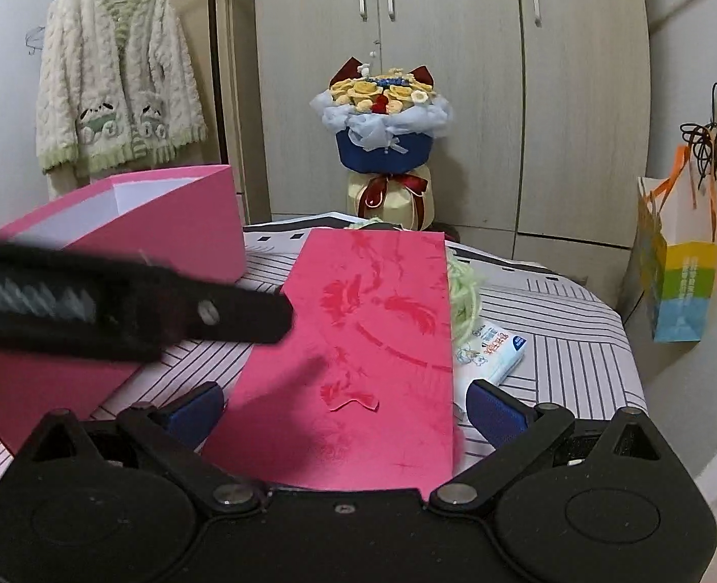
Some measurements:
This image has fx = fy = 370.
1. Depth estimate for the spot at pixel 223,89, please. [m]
Approximately 1.062m
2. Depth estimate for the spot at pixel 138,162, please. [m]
Approximately 0.953m
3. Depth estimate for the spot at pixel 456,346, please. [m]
Approximately 0.229m
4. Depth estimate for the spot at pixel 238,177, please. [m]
Approximately 1.203m
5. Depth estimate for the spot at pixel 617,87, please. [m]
Approximately 0.653m
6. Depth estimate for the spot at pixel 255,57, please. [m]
Approximately 1.088m
